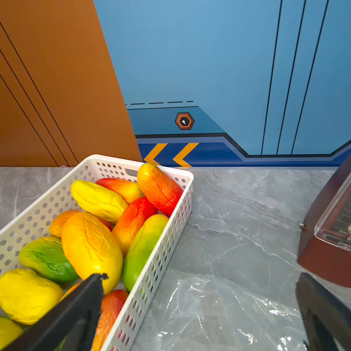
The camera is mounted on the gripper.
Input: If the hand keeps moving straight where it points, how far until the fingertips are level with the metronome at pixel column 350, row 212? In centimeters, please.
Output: 13.3
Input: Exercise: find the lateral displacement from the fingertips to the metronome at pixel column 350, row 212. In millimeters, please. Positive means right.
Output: 183
